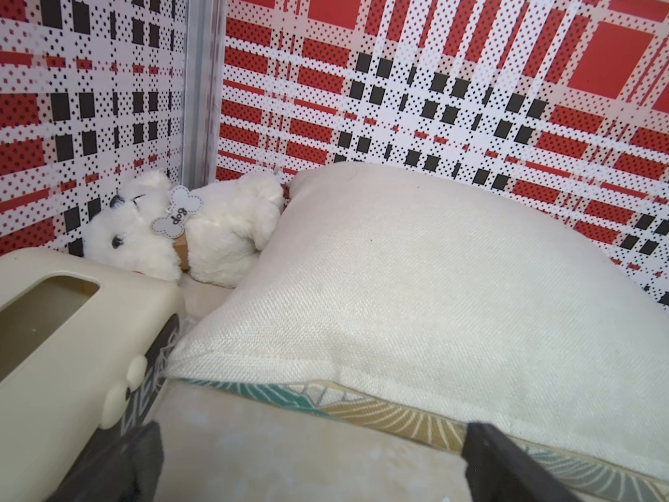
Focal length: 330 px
1. How far sideways must you move the gripper to be aligned with the white plush dog seen at 192,225?
Left by 125 millimeters.
2. What's the lateral misalignment of the cream cushion seen at 444,297 relative to the jaws?
Right by 84 millimeters.
3. How much farther forward along the approach axis is the white plush dog seen at 192,225 than the fingertips?
264 millimeters.
4. What is the remaining forward travel for the fingers to reach the cream cushion seen at 444,297?
108 millimeters.
